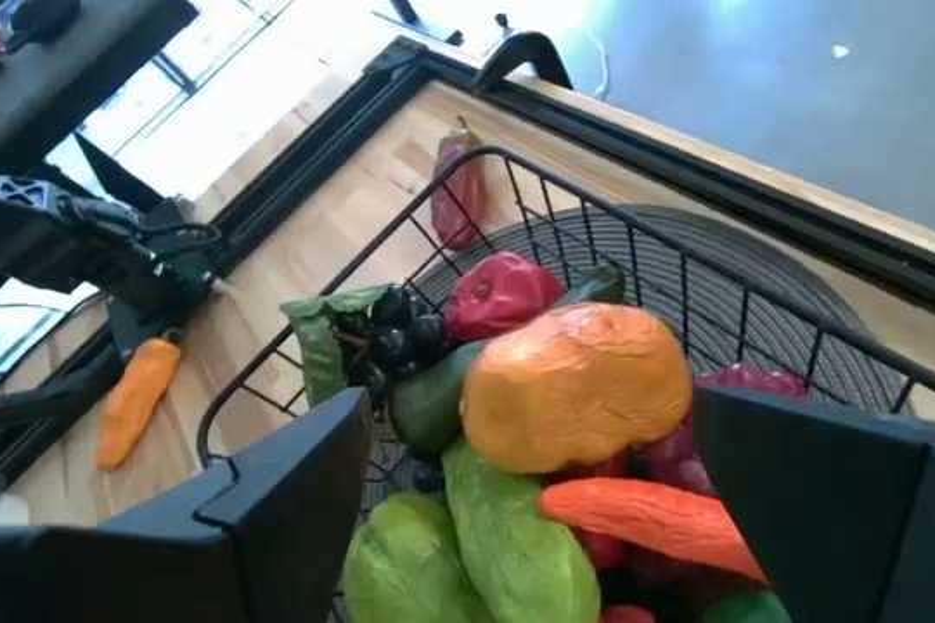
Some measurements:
<question>Does the carrot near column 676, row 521 lie within pixel columns 0 to width / 2?</question>
<answer>No</answer>
<question>Measured horizontally, which side edge of the photo is a shorter distance from the carrot: right or left?</question>
<answer>Right</answer>
